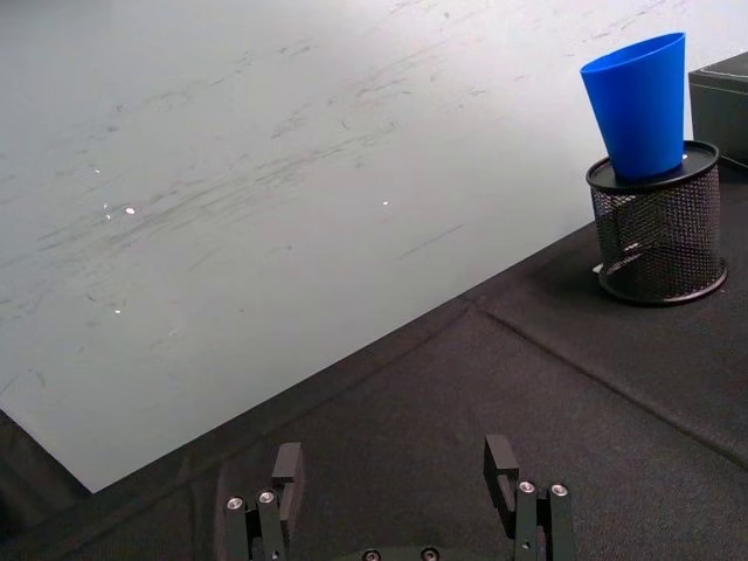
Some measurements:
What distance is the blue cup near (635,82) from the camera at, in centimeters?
29.3 cm.
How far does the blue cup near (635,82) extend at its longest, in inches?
3.7 in.
